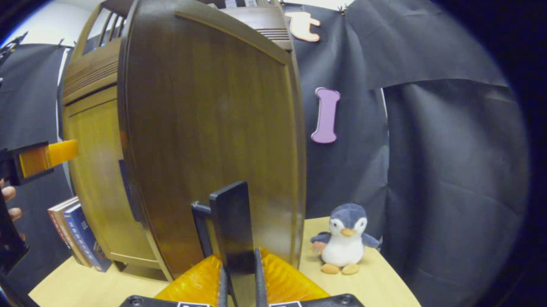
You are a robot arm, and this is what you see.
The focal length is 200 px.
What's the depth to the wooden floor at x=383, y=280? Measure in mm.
That's 163 mm.
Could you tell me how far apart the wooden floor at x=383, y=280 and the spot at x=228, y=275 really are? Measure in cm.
Looks like 21.3 cm.
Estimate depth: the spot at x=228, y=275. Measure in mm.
Around 85 mm.
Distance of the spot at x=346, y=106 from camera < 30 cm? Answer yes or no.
No
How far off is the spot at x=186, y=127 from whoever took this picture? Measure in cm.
Around 9.9 cm.
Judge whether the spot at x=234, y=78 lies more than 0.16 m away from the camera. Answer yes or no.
No
